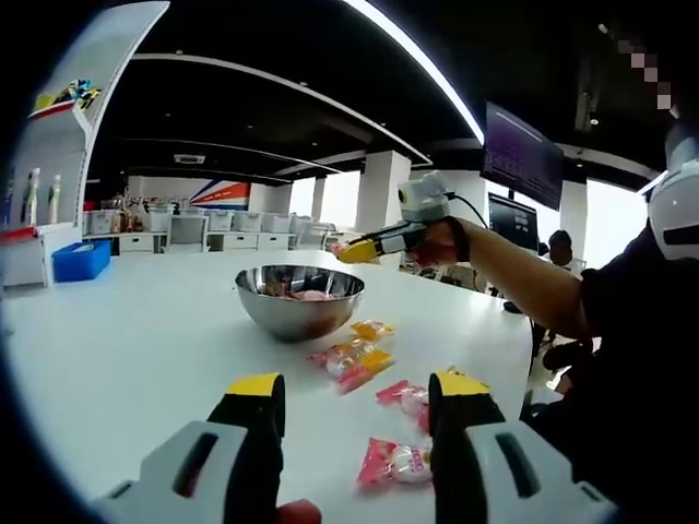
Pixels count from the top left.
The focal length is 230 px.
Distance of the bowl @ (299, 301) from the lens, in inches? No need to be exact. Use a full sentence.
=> Looking through the camera, the bowl @ (299, 301) is about 10 inches away.
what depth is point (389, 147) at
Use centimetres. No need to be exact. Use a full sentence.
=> In camera coordinates, point (389, 147) has a depth of 435 centimetres.
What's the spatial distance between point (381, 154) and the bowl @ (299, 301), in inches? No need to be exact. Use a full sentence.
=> The vector from point (381, 154) to the bowl @ (299, 301) has a length of 190 inches.
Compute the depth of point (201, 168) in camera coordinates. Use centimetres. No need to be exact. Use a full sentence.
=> Relative to the camera, point (201, 168) sits at a depth of 526 centimetres.
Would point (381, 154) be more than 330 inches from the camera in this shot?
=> no
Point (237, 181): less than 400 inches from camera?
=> yes
